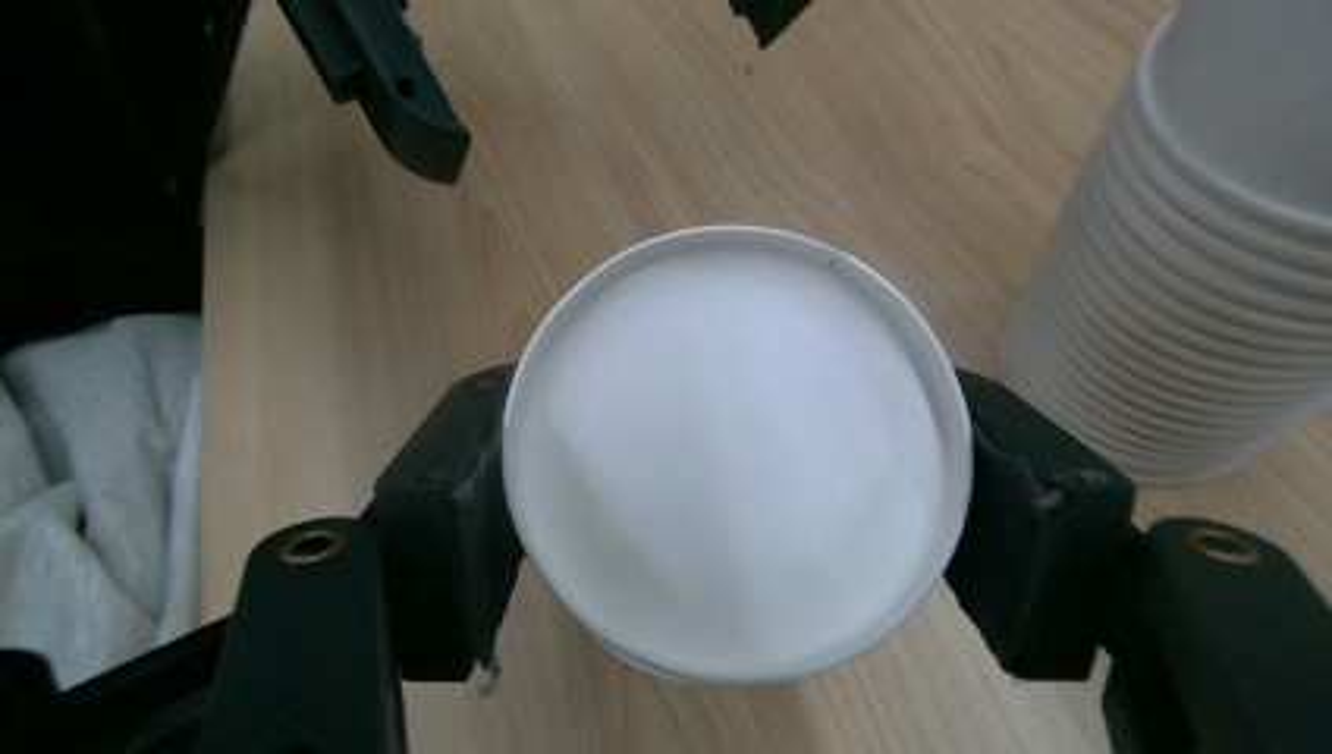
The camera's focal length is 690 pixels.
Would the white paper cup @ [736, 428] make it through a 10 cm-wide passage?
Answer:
yes
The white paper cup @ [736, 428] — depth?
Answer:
around 8.1 cm
